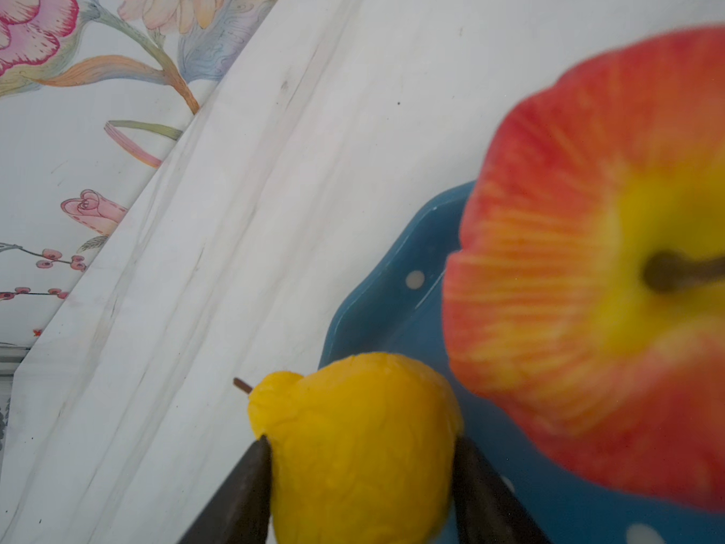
Up or down in the image: which way must the small yellow fruit @ (363, 427) move to reach the blue polka-dot fruit bowl @ (631, 541)?
Answer:
down
Which direction in the image should the blue polka-dot fruit bowl @ (631, 541) move to be in line with the gripper? Say right or left.
Answer:
left
In relation to the blue polka-dot fruit bowl @ (631, 541), is the small yellow fruit @ (363, 427) right or left in the image?
Answer:
left
